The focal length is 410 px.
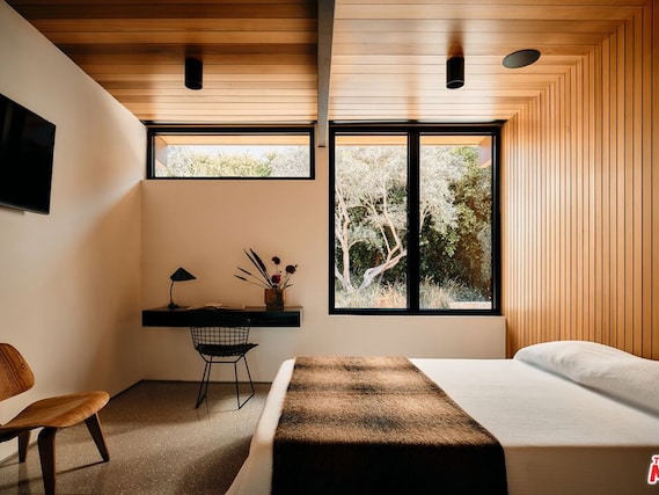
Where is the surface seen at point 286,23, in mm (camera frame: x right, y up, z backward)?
(-277, 1452, -2696)

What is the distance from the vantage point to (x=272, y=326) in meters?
4.06

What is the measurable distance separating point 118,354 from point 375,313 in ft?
8.40

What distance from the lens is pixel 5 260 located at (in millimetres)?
2553

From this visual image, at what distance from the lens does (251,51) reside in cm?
303

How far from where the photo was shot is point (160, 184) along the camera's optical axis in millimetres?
4527

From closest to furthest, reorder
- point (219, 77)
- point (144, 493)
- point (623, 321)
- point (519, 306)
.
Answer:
point (144, 493), point (623, 321), point (219, 77), point (519, 306)

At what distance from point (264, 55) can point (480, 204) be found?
276 centimetres

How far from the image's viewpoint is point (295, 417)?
1823mm

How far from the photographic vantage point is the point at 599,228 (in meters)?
2.87

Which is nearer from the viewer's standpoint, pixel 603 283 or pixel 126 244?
pixel 603 283

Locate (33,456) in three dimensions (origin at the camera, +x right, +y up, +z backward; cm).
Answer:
(-188, -132, -265)

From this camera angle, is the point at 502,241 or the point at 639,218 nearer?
the point at 639,218

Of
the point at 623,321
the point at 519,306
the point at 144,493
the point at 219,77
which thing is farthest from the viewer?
the point at 519,306

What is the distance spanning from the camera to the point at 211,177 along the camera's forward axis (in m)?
4.58

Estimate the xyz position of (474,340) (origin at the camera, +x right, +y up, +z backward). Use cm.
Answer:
(153, -98, -437)

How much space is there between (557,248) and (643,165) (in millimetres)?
1061

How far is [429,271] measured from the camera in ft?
14.8

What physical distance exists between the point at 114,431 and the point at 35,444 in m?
0.47

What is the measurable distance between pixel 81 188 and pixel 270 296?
6.32ft

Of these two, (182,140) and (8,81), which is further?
(182,140)

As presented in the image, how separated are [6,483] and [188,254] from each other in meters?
2.53

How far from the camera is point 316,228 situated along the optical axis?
450 centimetres
